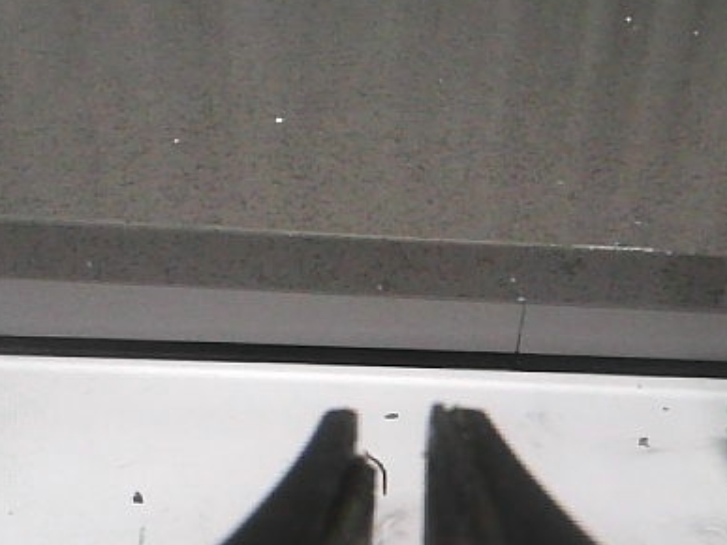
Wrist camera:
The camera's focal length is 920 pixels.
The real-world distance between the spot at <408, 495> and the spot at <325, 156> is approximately 8.6 in.
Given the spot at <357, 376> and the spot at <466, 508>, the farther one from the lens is the spot at <357, 376>.
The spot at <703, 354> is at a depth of 21.6 in.
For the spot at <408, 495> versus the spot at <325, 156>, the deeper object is the spot at <325, 156>.
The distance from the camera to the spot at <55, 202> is 20.4 in.
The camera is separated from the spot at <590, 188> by 22.1 in.
